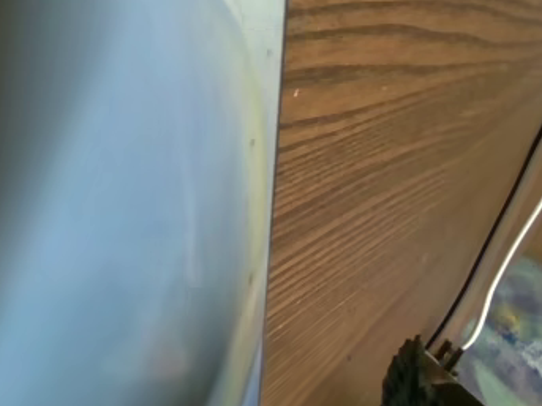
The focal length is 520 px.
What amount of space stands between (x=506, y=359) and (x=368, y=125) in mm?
1058

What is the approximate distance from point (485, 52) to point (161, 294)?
6.14 inches

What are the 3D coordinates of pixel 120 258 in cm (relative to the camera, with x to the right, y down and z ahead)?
(-2.1, 0.8, 7.2)

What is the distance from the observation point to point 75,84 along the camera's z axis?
55 mm

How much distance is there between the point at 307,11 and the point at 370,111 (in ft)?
0.153

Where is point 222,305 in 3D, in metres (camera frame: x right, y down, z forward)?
(-0.010, 0.021, 0.103)

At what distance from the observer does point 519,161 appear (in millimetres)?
368

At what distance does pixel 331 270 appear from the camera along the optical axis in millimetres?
163

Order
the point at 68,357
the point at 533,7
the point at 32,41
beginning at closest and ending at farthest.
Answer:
the point at 32,41 < the point at 68,357 < the point at 533,7

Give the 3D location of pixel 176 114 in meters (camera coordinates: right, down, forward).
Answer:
(-0.013, -0.012, 0.070)

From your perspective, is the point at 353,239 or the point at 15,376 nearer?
the point at 15,376

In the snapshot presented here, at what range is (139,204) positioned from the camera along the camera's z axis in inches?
2.79

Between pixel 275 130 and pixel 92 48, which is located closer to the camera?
pixel 92 48

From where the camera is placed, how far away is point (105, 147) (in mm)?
62

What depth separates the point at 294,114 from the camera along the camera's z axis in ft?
0.339

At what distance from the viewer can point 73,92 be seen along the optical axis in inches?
2.18

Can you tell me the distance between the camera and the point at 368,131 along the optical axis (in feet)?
0.450

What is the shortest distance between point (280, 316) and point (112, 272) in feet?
0.274

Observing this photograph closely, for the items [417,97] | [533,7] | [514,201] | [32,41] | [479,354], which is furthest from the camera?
[479,354]

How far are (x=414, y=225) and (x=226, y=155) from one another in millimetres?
154

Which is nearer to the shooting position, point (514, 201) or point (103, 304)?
point (103, 304)

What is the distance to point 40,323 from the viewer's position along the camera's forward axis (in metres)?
0.064

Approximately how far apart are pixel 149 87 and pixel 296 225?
7.0 cm
